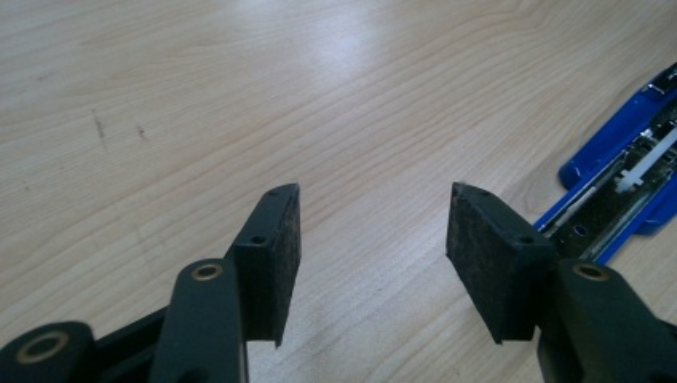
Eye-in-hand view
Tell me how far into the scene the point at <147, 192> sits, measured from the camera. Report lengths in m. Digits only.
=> 0.180
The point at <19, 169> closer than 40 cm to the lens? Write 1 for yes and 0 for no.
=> 1
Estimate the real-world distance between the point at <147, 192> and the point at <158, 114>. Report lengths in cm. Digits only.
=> 5.9
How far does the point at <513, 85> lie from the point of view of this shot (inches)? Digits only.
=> 8.8
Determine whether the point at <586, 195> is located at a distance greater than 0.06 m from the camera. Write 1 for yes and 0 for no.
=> 1
